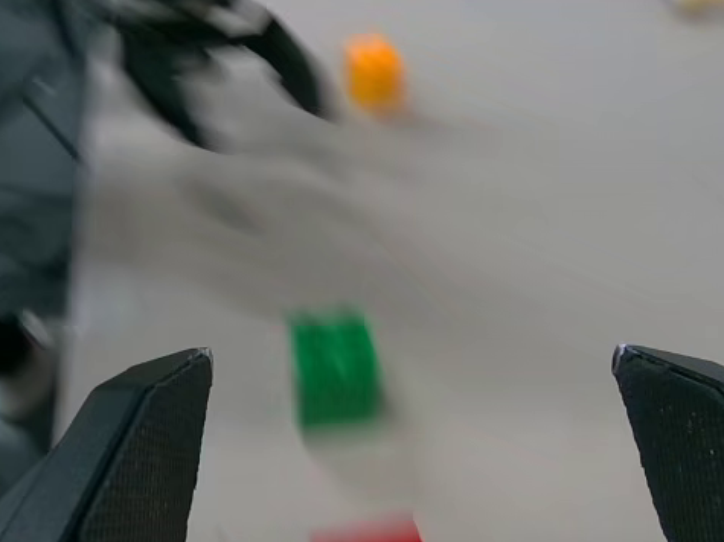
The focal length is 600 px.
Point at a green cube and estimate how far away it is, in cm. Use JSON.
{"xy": [336, 358], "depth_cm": 22.0}
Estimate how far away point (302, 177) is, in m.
0.38
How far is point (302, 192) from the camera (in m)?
0.36
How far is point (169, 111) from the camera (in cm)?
29.4
